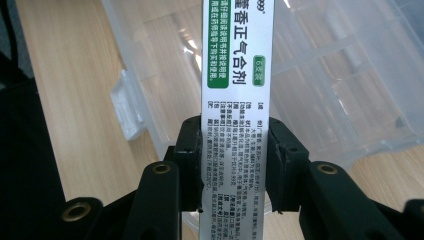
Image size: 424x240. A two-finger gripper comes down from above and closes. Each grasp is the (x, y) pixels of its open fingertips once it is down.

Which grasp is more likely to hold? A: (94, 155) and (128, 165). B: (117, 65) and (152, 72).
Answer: B

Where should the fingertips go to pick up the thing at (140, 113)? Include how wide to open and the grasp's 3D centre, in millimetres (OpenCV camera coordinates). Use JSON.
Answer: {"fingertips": [[107, 100], [160, 71]], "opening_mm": 71, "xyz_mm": [-92, -41, 260]}

